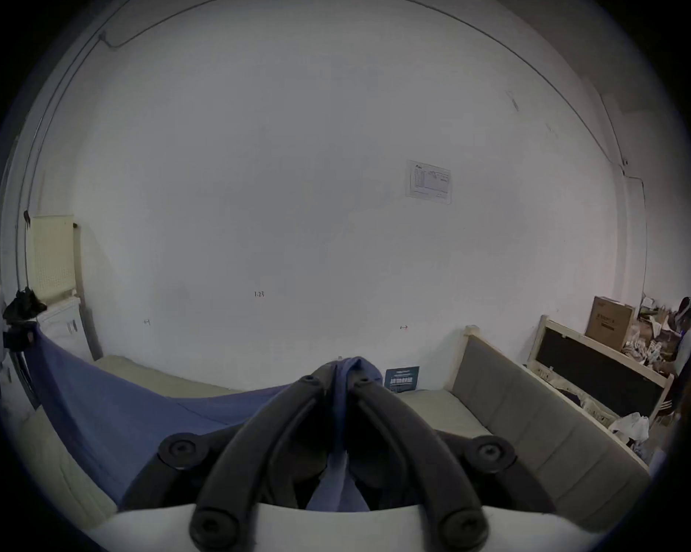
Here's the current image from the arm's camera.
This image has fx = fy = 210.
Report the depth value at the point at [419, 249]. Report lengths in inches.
~32.4 in
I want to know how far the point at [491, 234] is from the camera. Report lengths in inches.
~34.1 in
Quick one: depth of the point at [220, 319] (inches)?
~29.7 in
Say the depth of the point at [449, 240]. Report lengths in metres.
~0.836 m
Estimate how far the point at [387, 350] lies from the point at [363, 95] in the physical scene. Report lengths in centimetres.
~112.4 cm
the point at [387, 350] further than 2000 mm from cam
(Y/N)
N
